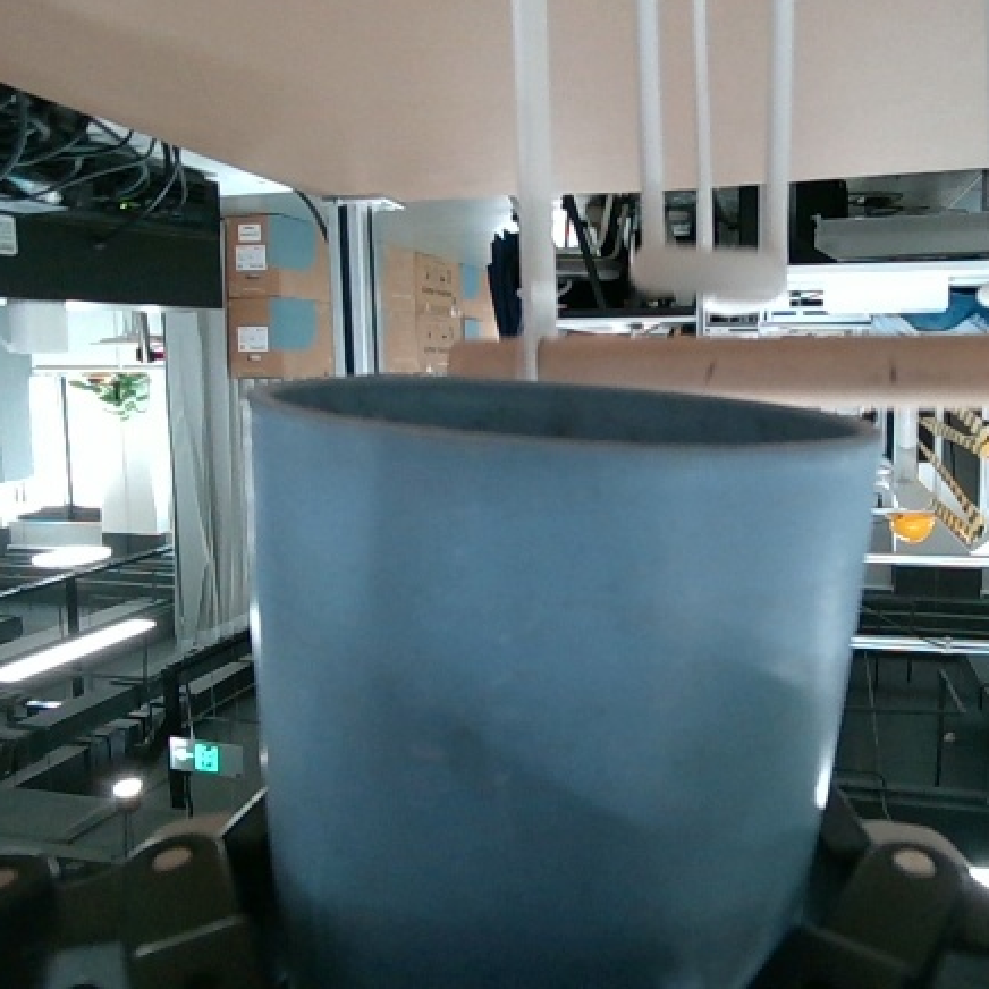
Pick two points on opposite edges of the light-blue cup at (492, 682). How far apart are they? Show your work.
Actual size ≈ 6.6 cm
Edges: (257, 682), (844, 682)
Size in pixels = 844 - 257 = 587 px
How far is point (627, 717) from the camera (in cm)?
8.3
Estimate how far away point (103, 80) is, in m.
0.52
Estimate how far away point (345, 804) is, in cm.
8.9
